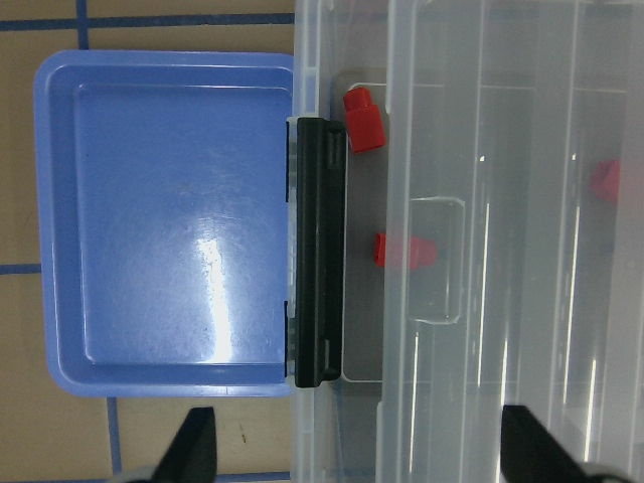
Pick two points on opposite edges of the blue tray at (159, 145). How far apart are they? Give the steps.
Real size ≈ 33.1 cm
Opposite edges: (163, 52), (163, 394)
Size in pixels = 394 - 52 = 342 px
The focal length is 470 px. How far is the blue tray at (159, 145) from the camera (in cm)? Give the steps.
Depth = focal length × real size / size in pixels = 470 × 33.1 / 342 = 45.5 cm
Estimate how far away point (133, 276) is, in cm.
47.5
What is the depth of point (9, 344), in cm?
48.1
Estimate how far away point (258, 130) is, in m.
0.466
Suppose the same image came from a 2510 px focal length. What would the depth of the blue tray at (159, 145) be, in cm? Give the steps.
Depth = focal length × real size / size in pixels = 2510 × 33.1 / 342 = 242.9 cm
